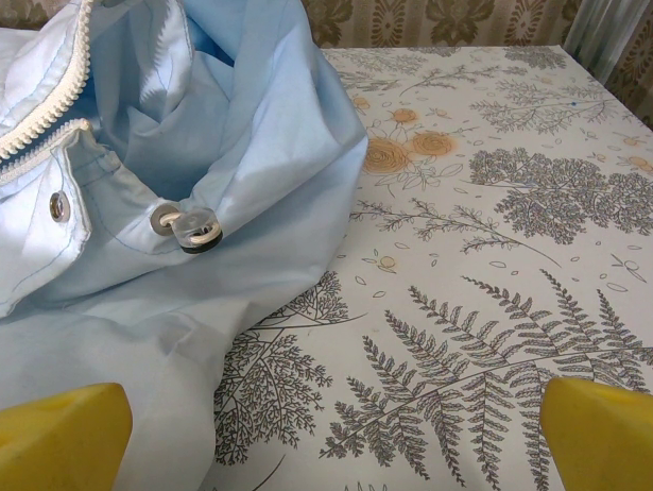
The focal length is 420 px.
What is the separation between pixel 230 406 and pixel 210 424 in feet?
0.124

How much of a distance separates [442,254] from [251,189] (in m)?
0.111

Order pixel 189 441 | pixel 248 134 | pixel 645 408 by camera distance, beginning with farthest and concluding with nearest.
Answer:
pixel 248 134, pixel 189 441, pixel 645 408

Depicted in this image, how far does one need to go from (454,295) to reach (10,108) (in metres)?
0.207

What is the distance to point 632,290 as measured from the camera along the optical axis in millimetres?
208

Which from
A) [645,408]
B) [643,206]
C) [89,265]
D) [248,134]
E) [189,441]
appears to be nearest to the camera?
[645,408]

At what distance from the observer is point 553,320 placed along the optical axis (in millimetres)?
196

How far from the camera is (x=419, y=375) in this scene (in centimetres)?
17.7

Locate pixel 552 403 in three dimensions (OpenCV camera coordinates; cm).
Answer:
(5.0, 3.5, 9.0)

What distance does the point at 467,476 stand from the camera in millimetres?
151

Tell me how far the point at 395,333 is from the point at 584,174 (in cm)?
18.3

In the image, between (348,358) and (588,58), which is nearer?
(348,358)

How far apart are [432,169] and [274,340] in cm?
15.7

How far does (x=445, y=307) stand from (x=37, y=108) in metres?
0.189

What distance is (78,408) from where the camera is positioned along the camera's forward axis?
0.078 m

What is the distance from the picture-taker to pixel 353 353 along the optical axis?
184mm

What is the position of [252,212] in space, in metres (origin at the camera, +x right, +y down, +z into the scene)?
(-0.031, -0.014, 0.172)

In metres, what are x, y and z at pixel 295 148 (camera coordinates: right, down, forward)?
(-0.013, -0.042, 0.178)

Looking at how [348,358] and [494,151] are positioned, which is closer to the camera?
[348,358]

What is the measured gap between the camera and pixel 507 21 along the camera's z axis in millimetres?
416

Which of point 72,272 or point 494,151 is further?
point 494,151

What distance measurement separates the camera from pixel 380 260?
0.721 feet

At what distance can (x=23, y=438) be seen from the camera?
0.069 metres
